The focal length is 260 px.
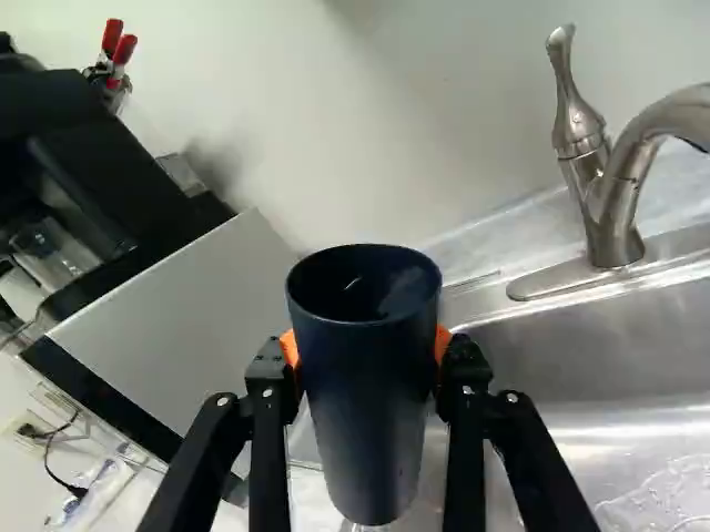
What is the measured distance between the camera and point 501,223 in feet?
1.414

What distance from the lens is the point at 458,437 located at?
4.04 inches

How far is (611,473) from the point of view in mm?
265

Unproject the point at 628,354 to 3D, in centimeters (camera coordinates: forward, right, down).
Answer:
(29.8, 30.1, 8.8)

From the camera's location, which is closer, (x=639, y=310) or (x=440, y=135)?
(x=639, y=310)

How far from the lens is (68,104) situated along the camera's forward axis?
358 millimetres

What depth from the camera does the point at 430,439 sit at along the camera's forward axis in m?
0.315

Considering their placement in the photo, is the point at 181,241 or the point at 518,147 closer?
the point at 518,147

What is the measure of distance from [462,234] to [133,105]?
73.7 centimetres

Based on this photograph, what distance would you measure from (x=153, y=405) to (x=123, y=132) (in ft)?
1.334

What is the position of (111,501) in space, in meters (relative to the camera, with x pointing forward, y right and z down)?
(0.583, -0.582, 0.515)

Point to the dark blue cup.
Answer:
[365, 416]

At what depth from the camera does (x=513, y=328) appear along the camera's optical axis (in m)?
0.374

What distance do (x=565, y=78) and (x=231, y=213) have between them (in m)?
0.528

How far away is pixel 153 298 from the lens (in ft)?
1.126

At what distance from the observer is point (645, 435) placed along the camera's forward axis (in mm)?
270

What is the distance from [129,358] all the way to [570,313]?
0.537 m
